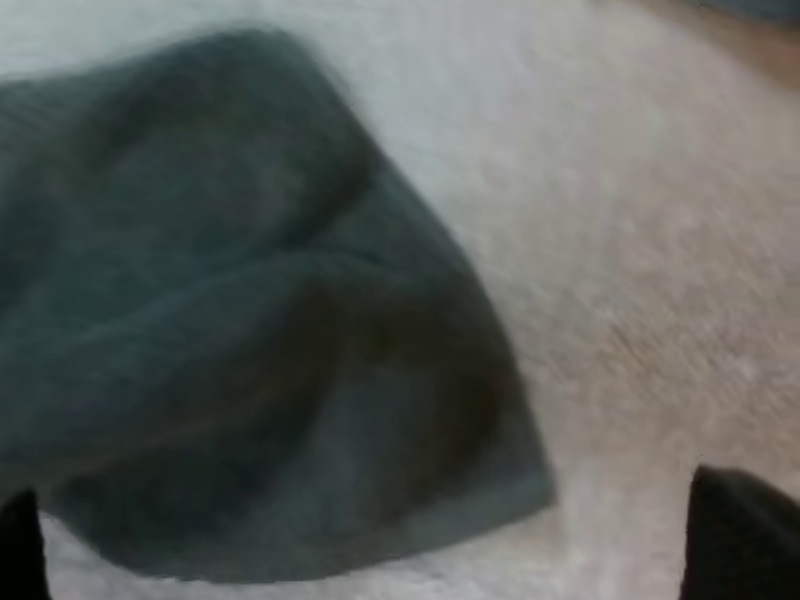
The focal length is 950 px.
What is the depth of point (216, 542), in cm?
32.0
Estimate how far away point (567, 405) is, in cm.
30.6
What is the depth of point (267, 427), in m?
0.31
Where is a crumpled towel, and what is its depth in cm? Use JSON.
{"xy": [161, 313], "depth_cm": 29.7}
